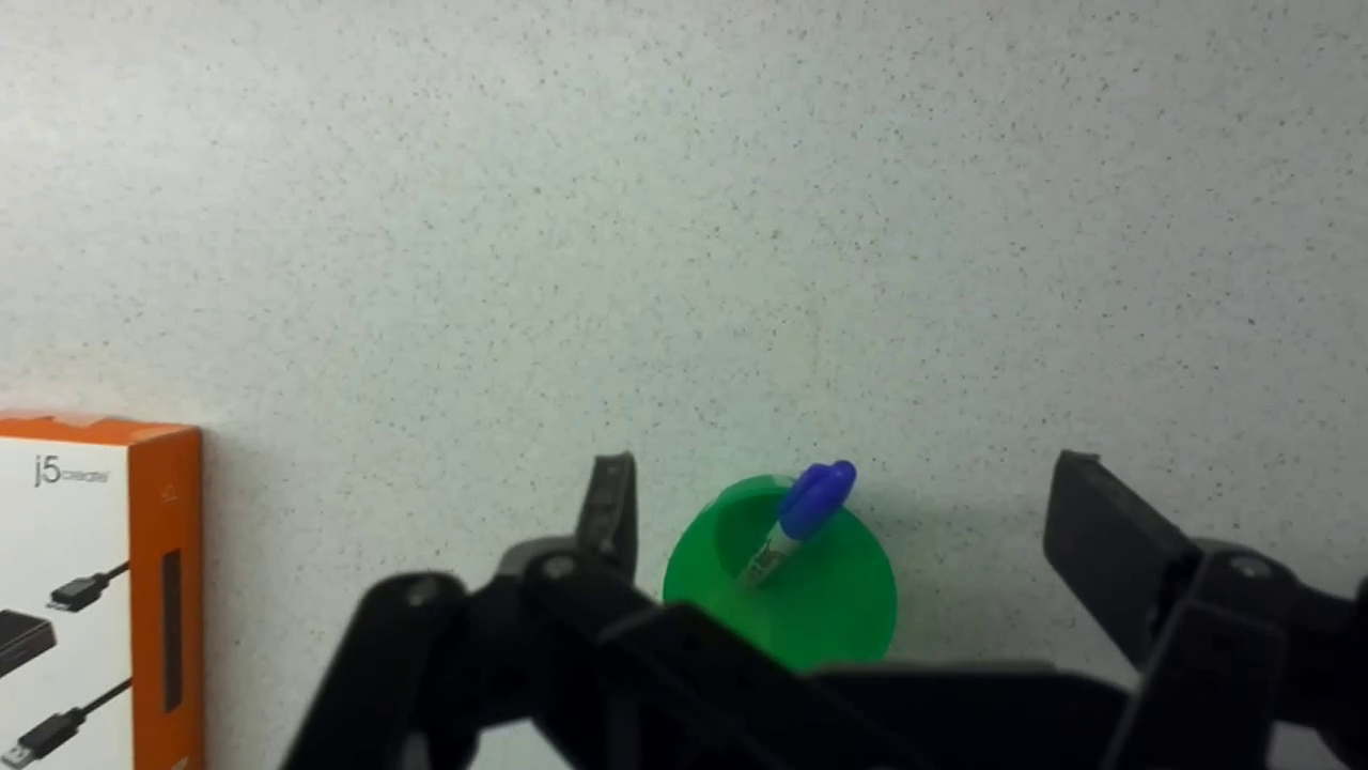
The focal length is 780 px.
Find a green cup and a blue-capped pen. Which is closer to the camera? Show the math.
Green cup: at (819, 613), depth ≈ 26.4 cm
Blue-capped pen: at (819, 493), depth ≈ 22.6 cm
Compare the depths: 22.6 < 26.4
Closer to the camera: blue-capped pen
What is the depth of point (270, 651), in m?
0.368
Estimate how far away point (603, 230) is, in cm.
33.3
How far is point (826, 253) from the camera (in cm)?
32.7
